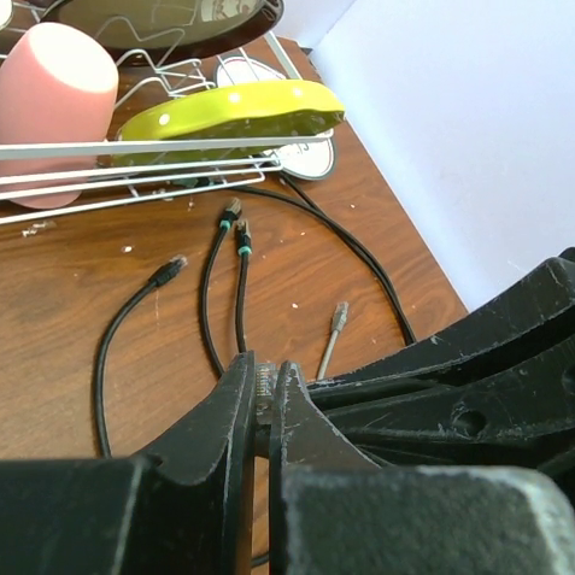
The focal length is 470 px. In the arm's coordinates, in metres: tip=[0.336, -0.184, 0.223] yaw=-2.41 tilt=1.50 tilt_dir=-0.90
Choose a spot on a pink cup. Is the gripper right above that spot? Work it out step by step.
Pink cup: pixel (45, 105)
Spot straight below the gripper: (65, 495)
Error right in the picture ~ -0.094 m
Error up in the picture ~ 0.183 m
Picture right, in the arm's axes = (cos(yaw), sin(yaw)) = (cos(-2.41), sin(-2.41)) = (-0.744, -0.668)
Picture up, in the arm's axes = (-sin(yaw), cos(yaw)) = (0.668, -0.744)
Move = error right * picture right + error up * picture up = -0.094 * (-0.744, -0.668) + 0.183 * (0.668, -0.744) = (0.192, -0.073) m
Target = tip + move = (0.336, -0.184) + (0.192, -0.073) = (0.528, -0.257) m
Distance to move = sqrt(0.192**2 + (-0.073)**2) = 0.205 m
Lined up (within 0.02 m)? 0.205 >= 0.02, so no
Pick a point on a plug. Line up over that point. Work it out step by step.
Plug: pixel (262, 388)
Spot straight below the gripper: (65, 495)
Error right in the picture ~ -0.010 m (as if seen from straight overhead; perspective puts the point's pixel right of the landing spot)
Error up in the picture ~ -0.015 m (as if seen from straight overhead; perspective puts the point's pixel above the landing spot)
Picture right, in the arm's axes = (cos(yaw), sin(yaw)) = (cos(-2.41), sin(-2.41)) = (-0.744, -0.668)
Picture up, in the arm's axes = (-sin(yaw), cos(yaw)) = (0.668, -0.744)
Move = error right * picture right + error up * picture up = -0.010 * (-0.744, -0.668) + (-0.015) * (0.668, -0.744) = (-0.003, 0.018) m
Target = tip + move = (0.336, -0.184) + (-0.003, 0.018) = (0.333, -0.166) m
Distance to move = sqrt((-0.003)**2 + 0.018**2) = 0.018 m
Lined up already (within 0.02 m)? 0.018 < 0.02, so yes
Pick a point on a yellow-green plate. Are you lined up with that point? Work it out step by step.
Yellow-green plate: pixel (226, 111)
Spot straight below the gripper: (65, 495)
Error right in the picture ~ -0.002 m
Error up in the picture ~ 0.200 m
Picture right, in the arm's axes = (cos(yaw), sin(yaw)) = (cos(-2.41), sin(-2.41)) = (-0.744, -0.668)
Picture up, in the arm's axes = (-sin(yaw), cos(yaw)) = (0.668, -0.744)
Move = error right * picture right + error up * picture up = -0.002 * (-0.744, -0.668) + 0.200 * (0.668, -0.744) = (0.135, -0.147) m
Target = tip + move = (0.336, -0.184) + (0.135, -0.147) = (0.471, -0.331) m
Distance to move = sqrt(0.135**2 + (-0.147)**2) = 0.200 m
Lined up (within 0.02 m)? 0.200 >= 0.02, so no
